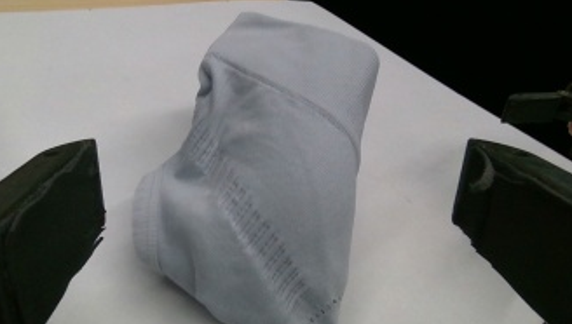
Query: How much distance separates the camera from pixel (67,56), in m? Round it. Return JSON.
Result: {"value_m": 0.33}
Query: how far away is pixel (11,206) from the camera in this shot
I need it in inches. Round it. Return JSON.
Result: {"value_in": 2}
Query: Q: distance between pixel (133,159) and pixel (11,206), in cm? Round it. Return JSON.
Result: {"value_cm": 22}
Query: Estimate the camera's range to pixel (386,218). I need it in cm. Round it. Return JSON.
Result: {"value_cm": 31}
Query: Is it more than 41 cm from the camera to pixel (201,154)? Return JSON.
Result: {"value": false}
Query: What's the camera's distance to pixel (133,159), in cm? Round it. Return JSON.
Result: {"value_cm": 27}
